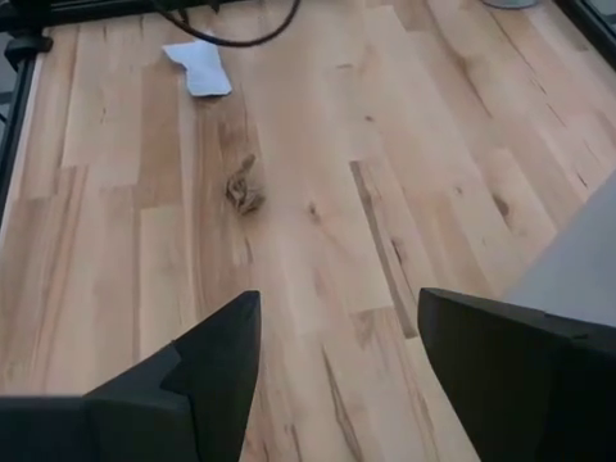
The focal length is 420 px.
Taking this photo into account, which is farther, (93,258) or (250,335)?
(93,258)

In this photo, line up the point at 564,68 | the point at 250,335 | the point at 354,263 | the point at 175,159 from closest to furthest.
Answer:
1. the point at 250,335
2. the point at 354,263
3. the point at 175,159
4. the point at 564,68

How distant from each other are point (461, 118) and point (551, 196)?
0.131 m

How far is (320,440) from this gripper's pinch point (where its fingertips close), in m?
0.246

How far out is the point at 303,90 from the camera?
506 millimetres

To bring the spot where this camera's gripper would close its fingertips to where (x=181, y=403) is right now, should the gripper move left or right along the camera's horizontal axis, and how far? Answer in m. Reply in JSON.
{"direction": "left", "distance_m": 0.026}

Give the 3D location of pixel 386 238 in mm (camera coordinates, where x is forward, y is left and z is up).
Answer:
(402, -76, -7)

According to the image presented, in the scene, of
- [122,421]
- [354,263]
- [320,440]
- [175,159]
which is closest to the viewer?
[122,421]

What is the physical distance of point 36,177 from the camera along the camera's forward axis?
1.444 ft

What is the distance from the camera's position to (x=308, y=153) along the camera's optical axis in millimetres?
456

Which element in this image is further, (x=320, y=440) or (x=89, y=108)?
(x=89, y=108)

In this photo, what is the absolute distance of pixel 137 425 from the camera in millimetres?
48

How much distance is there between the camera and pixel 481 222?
410mm

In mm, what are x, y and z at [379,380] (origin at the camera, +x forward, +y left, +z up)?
(335, -57, -121)

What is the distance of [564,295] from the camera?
289mm

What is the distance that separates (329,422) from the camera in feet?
1.045

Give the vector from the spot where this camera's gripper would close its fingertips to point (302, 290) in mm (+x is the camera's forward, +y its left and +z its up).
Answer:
(265, 14, -34)

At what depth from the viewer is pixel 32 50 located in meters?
0.543

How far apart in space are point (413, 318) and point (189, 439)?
0.322 metres

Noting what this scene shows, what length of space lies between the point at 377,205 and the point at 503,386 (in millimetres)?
361

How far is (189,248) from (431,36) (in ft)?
1.399

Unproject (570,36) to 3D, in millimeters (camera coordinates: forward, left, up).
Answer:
(557, -349, 259)

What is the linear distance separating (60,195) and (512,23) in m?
0.611

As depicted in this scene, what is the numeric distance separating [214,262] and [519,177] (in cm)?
32.4

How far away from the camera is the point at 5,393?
1.070ft

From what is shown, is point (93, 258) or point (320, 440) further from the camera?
point (93, 258)

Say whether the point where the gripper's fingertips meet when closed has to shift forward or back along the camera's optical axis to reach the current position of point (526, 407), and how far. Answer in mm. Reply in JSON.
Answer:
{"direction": "back", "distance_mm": 50}
